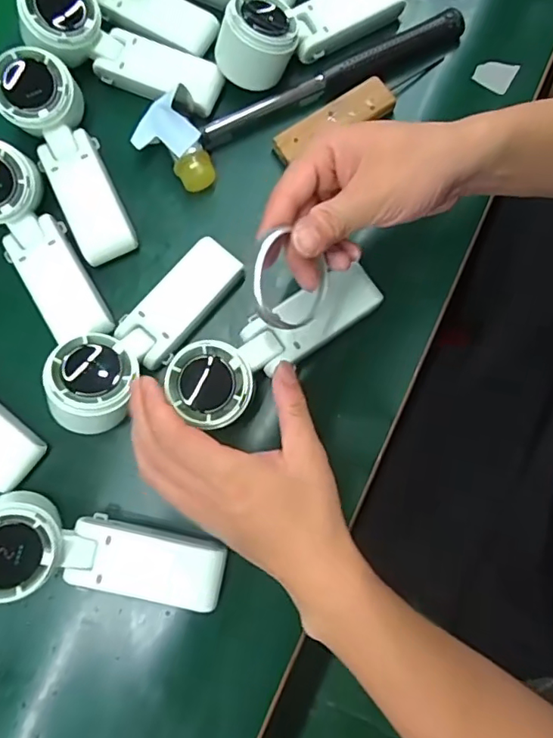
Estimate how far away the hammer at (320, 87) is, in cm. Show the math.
Edges: (173, 173), (457, 11)
Physical span parallel to the image plane ≈ 26.9 cm
Apparent span = √((457 - 173)² + (173 - 11)²) = 327 px
Focal length ≈ 530 px
Depth = focal length × physical span / apparent span = 530 × 26.9 / 327 = 43.6 cm
